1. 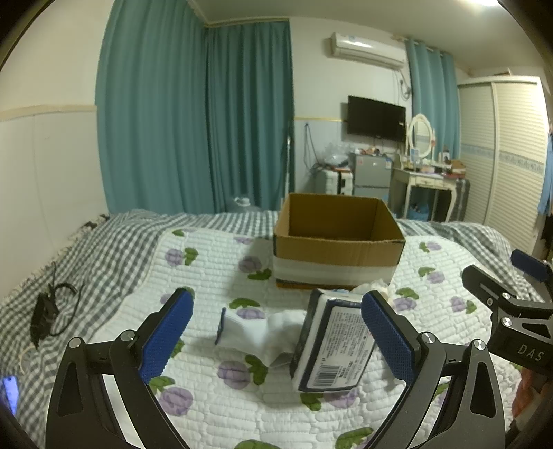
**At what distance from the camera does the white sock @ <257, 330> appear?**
241 mm.

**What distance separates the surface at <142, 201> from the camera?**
1031 mm.

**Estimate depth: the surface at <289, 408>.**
191 mm.

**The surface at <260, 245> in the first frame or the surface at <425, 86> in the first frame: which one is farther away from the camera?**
The surface at <425, 86> in the first frame.

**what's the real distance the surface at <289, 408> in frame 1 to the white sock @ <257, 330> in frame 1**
112 mm.

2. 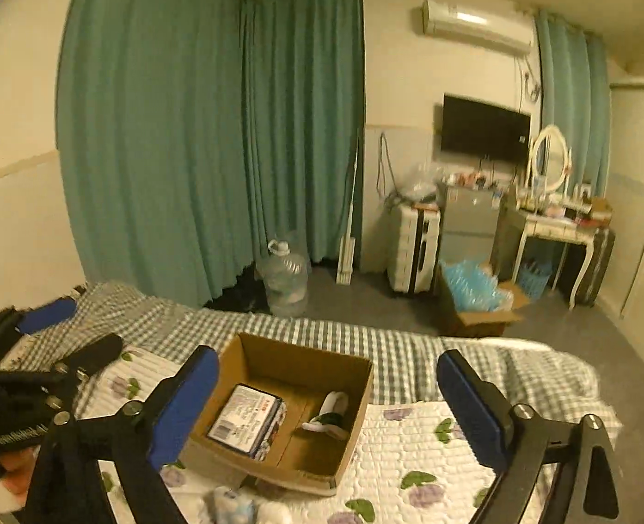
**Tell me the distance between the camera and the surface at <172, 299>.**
1353 mm.

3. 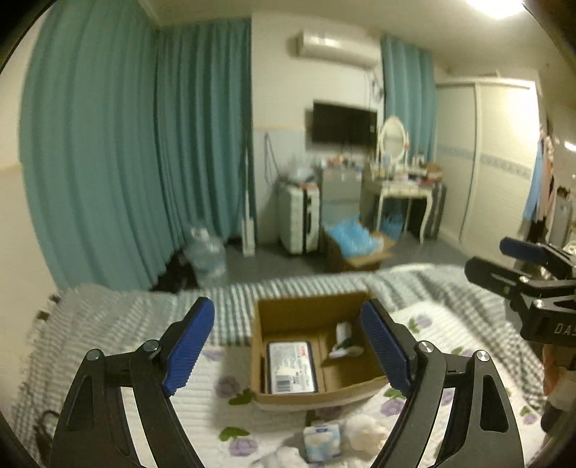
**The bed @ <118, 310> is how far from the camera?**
442 mm.

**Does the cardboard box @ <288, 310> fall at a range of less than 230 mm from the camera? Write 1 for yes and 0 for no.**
0

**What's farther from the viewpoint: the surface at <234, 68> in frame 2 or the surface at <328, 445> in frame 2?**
The surface at <234, 68> in frame 2.

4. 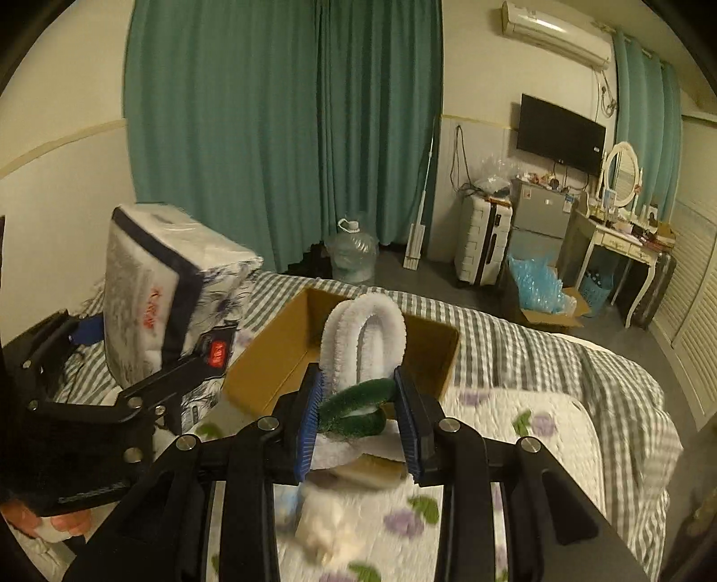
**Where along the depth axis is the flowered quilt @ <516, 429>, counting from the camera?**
301 mm.

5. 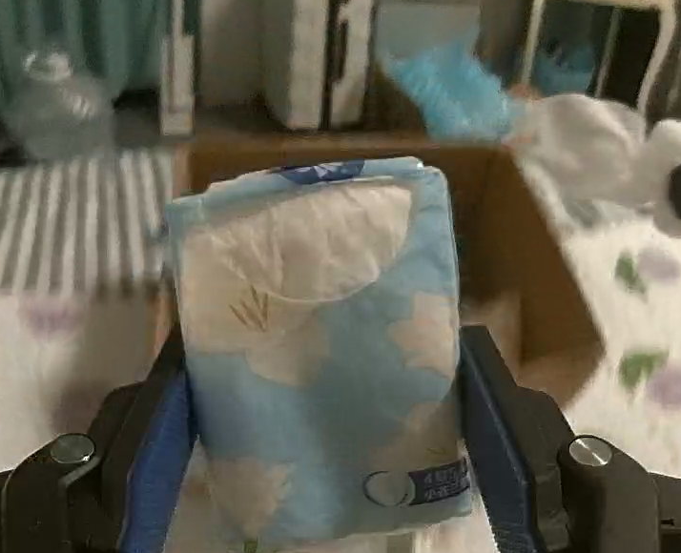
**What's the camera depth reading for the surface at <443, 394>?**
108 mm.

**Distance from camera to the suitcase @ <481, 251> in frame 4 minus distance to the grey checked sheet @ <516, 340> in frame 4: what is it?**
1154 mm.

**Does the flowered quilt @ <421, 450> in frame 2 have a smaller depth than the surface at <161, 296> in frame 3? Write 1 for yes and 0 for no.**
1

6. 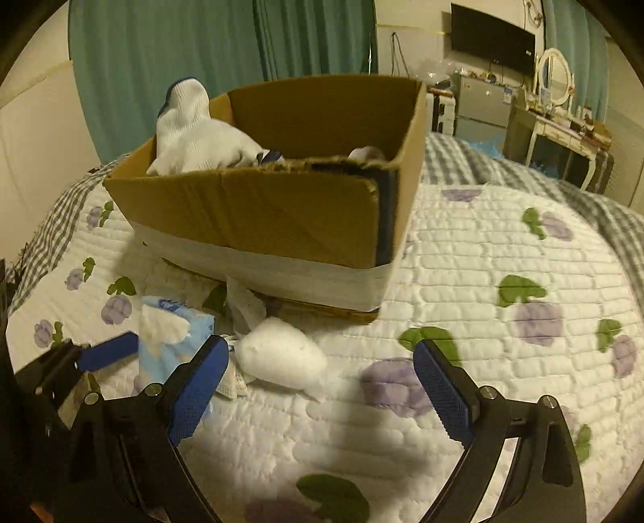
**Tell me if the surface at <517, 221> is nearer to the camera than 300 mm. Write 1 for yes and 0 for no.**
1

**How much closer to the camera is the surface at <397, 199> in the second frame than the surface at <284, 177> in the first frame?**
326 mm.

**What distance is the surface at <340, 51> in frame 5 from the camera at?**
1745 mm.

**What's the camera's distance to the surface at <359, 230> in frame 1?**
479 mm.

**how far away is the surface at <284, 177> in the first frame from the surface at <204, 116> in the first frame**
1084 mm.

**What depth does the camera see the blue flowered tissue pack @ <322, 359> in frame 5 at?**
105 mm.

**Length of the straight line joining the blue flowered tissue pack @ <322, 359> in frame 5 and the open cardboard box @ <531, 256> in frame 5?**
276 mm.

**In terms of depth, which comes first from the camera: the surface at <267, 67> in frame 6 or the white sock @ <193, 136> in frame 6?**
The white sock @ <193, 136> in frame 6.

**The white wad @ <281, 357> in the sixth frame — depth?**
123 mm.

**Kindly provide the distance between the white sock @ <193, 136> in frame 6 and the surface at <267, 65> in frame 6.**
2027 mm.

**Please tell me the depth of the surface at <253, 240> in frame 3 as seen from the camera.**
2120 mm.

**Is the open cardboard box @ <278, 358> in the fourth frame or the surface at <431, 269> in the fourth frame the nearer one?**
The open cardboard box @ <278, 358> in the fourth frame.

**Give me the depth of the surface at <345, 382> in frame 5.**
106 mm.

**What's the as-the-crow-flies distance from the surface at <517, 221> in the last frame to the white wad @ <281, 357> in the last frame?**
234 mm.

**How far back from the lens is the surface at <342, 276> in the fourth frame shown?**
1667 mm.

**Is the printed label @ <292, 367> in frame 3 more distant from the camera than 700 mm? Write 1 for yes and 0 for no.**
0

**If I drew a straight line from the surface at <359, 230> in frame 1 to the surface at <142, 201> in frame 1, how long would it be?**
1115 mm.

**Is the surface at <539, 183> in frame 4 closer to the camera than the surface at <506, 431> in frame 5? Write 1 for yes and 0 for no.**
0

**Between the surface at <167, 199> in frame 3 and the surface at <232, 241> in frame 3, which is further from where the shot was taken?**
The surface at <232, 241> in frame 3.

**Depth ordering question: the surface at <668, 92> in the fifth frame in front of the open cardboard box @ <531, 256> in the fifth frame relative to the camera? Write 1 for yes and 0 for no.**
0

